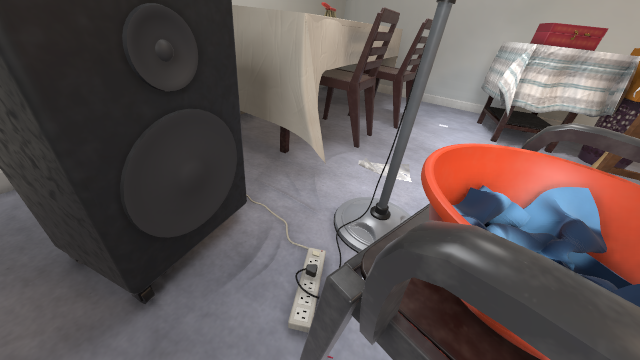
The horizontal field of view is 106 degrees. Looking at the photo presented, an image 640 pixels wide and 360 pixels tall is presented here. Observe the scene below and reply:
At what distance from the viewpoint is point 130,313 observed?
2.204ft

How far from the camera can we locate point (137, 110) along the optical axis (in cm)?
50.1

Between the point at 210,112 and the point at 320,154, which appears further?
the point at 320,154

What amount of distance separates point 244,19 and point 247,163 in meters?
0.719

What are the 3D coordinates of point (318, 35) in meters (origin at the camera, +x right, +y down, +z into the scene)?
(-0.007, -0.695, 1.171)

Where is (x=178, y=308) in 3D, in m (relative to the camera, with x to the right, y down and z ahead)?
(-0.404, 0.367, 0.696)

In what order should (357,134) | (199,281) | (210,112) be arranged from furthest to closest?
(357,134), (199,281), (210,112)

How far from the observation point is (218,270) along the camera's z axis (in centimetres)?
81.0

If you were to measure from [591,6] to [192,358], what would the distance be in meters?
3.769

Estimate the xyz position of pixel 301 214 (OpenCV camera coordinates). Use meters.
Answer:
(-0.082, 0.154, 1.085)

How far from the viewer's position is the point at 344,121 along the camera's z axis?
86.23 inches

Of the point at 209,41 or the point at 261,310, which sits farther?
the point at 261,310

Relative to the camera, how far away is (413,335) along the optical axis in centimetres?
28.0

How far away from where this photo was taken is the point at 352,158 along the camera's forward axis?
1.595 metres

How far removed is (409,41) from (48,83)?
10.995 feet

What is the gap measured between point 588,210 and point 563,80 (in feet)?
6.939

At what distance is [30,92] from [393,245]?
1.793ft

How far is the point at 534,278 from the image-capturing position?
0.417 feet

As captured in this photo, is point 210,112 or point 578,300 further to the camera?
point 210,112

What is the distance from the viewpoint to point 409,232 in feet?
0.583

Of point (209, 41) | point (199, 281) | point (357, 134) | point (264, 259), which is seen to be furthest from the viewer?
point (357, 134)

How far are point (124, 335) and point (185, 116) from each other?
582mm

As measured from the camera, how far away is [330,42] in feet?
4.142
